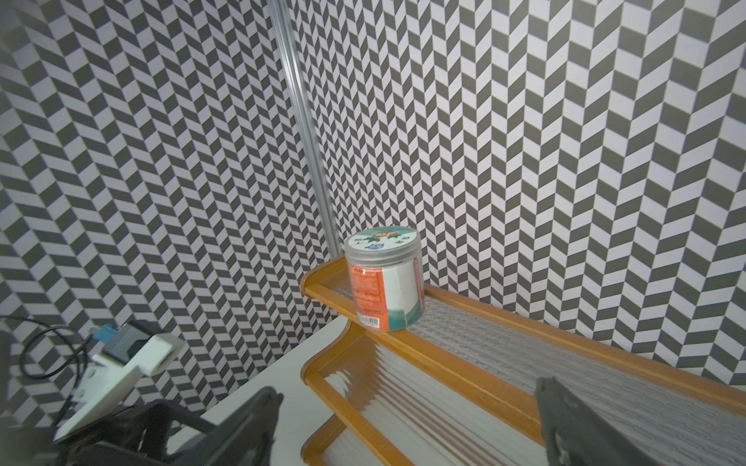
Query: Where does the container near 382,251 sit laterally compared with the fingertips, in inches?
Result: left by 0.4 inches
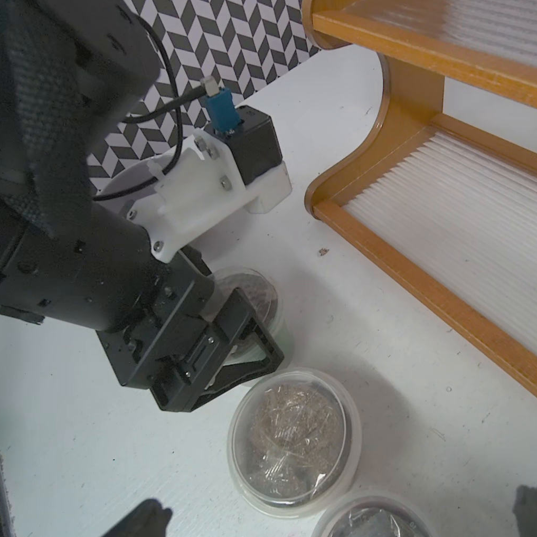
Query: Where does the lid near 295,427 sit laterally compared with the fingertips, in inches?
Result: left by 0.6 inches
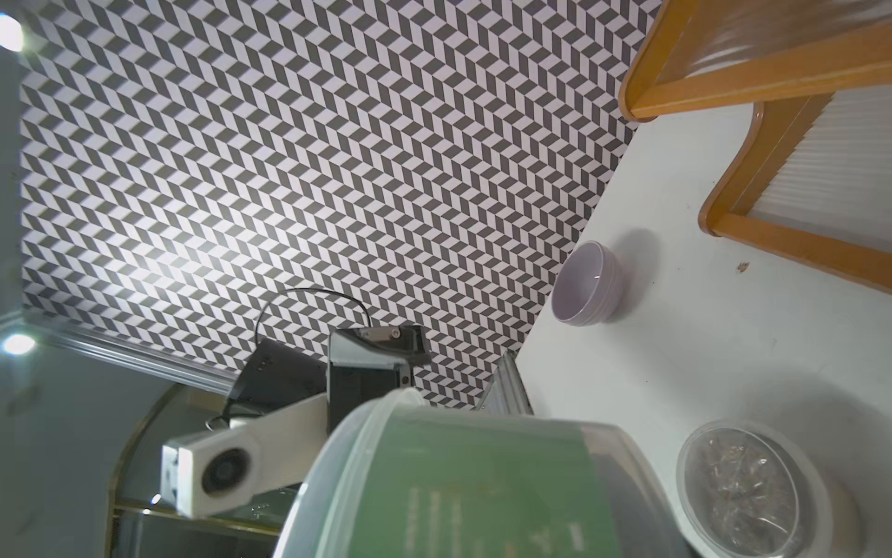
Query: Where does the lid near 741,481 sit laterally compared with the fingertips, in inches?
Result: right by 6.4 inches
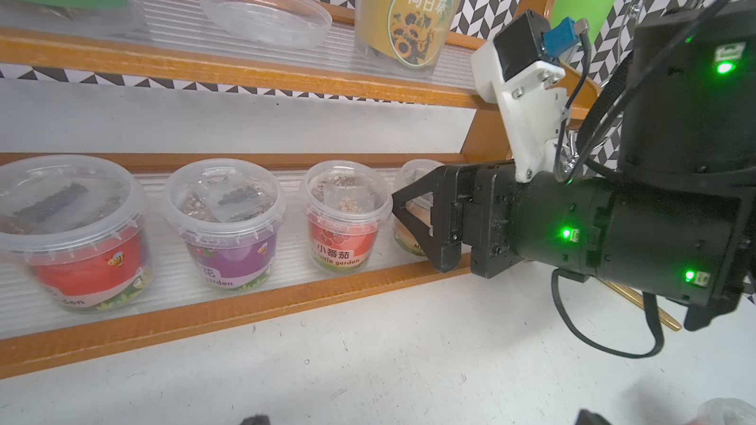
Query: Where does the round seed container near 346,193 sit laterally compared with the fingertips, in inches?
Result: left by 1.9 inches
